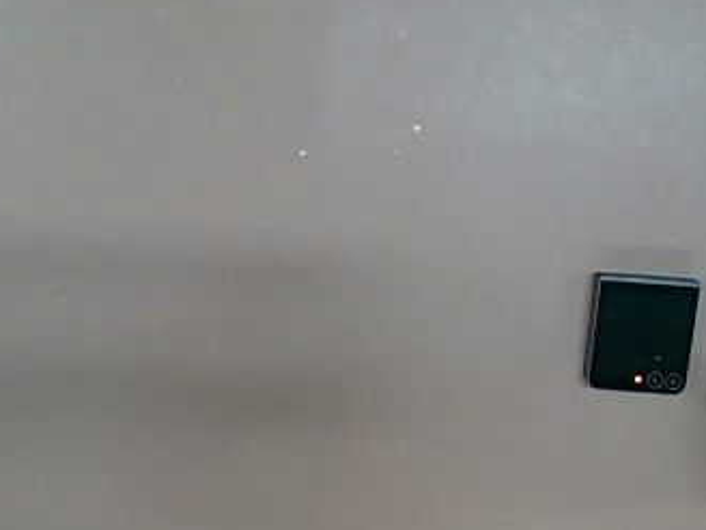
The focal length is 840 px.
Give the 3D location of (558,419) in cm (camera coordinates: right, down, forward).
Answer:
(15.1, 11.3, 59.8)

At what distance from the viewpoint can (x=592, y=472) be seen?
1.973 feet

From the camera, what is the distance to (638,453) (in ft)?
1.956

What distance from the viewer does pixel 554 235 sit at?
581mm

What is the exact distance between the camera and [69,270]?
617mm

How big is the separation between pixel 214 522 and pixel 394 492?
0.141m

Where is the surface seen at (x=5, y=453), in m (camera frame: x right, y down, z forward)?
(-0.263, 0.144, 0.642)

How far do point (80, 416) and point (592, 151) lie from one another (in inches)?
16.55

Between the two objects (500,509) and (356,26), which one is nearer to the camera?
(356,26)

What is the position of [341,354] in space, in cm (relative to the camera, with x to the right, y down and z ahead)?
(-0.8, 6.6, 60.7)

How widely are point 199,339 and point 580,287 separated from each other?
278 mm

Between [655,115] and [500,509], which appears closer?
[655,115]

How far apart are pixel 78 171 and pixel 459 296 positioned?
283 millimetres

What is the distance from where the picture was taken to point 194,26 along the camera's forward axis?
58.5 cm

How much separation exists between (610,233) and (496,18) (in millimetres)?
167

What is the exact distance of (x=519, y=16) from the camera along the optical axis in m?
0.563

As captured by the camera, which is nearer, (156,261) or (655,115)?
(655,115)

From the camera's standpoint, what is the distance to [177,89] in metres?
0.592

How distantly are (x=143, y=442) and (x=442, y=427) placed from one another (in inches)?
8.85

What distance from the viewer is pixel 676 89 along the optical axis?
0.559 metres

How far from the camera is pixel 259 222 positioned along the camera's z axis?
0.599m
